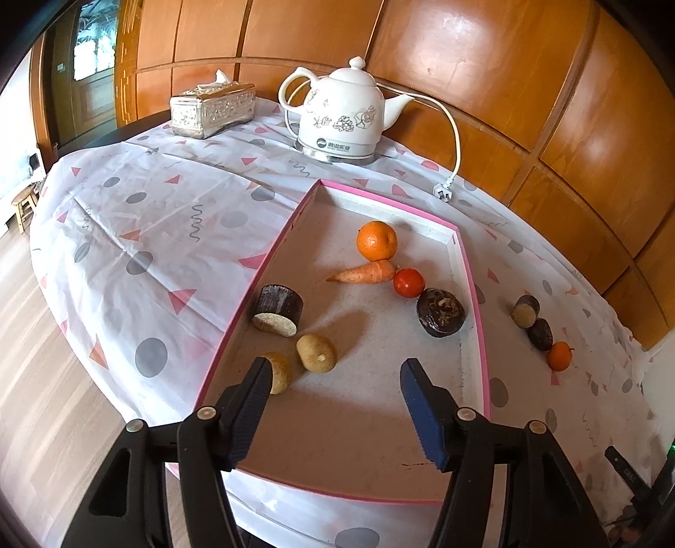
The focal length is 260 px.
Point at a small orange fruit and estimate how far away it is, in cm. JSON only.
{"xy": [376, 240], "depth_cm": 23.4}
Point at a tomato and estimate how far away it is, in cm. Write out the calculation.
Position in the image: (409, 282)
Edges: (392, 283), (425, 283)
Size in the image = 425 − 392 = 33 px
Real size ≈ 3.0 cm
Depth = focal length × real size / size in the image = 260 × 3.0 / 33 = 23.6 cm
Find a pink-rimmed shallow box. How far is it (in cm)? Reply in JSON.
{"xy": [338, 434], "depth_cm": 15.1}
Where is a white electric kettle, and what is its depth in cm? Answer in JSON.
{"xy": [345, 113], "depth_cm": 33.4}
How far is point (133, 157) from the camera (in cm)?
32.3
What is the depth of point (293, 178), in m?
0.335
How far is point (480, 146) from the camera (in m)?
0.393
